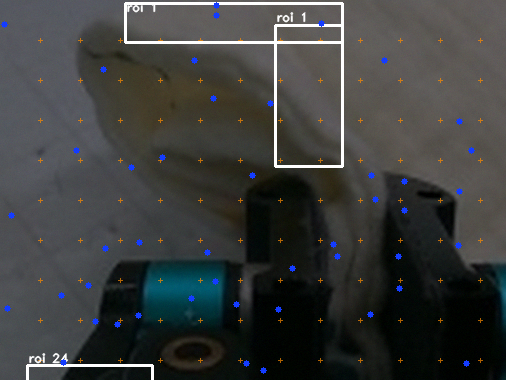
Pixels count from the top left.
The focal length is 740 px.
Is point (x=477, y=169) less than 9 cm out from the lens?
No
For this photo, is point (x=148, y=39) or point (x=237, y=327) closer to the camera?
Point (x=237, y=327)
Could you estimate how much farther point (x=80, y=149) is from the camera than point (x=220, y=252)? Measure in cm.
2.3 cm
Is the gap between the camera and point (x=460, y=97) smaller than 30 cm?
Yes
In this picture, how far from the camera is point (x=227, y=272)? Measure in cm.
8.7 cm
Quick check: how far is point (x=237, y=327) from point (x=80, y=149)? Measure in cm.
8.7 cm
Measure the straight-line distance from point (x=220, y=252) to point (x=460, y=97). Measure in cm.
5.6 cm
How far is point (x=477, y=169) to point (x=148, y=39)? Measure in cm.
6.2 cm
